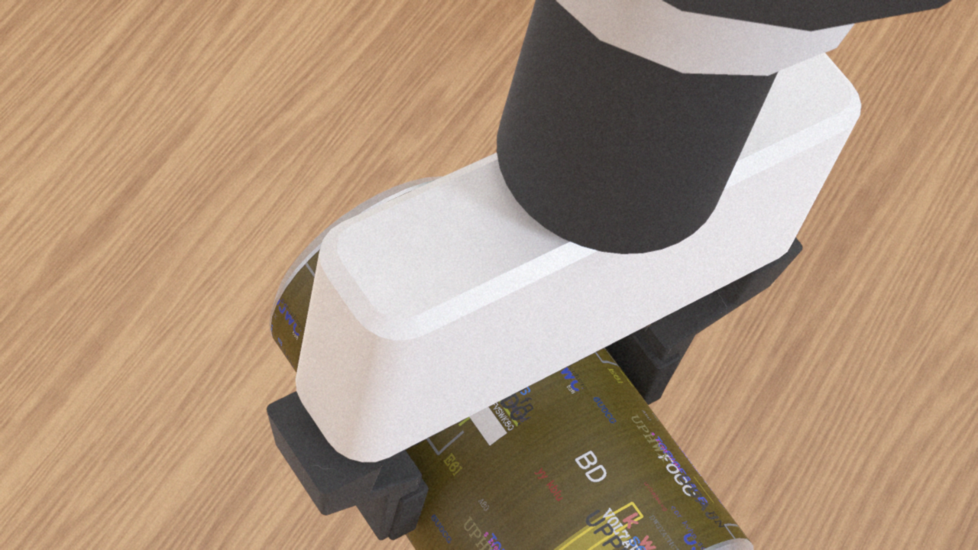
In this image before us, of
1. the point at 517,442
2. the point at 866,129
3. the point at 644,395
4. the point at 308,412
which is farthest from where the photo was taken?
the point at 866,129

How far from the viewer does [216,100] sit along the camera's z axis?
5.686 ft

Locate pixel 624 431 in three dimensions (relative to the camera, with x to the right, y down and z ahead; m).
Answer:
(0.031, 0.036, 0.479)

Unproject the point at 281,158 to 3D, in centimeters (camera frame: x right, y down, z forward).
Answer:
(-16.9, -9.5, 169.1)

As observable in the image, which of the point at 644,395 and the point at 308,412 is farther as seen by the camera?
the point at 644,395

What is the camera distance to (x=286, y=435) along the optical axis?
1.433ft

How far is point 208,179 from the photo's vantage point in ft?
5.498

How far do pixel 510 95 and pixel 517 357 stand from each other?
0.194ft

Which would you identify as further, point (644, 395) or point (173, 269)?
point (173, 269)

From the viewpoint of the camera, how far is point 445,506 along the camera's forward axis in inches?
18.83

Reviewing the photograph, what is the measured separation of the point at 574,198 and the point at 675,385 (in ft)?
3.839

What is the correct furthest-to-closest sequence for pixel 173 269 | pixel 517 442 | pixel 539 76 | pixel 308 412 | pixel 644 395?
pixel 173 269 > pixel 644 395 > pixel 517 442 > pixel 308 412 > pixel 539 76

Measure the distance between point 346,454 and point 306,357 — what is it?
0.023 m

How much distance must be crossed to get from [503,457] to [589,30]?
14.6 centimetres

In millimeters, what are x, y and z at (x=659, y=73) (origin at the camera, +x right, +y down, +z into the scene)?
(29, -34, 352)

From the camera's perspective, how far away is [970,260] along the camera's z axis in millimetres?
1628

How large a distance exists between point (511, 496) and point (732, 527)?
0.052 meters

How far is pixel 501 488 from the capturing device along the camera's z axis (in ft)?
1.544

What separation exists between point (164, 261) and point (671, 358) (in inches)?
45.57

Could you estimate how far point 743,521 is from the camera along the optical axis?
147.0cm

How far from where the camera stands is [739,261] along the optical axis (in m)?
0.459

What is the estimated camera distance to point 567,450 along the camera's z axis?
47.2 cm

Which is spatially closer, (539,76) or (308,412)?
(539,76)
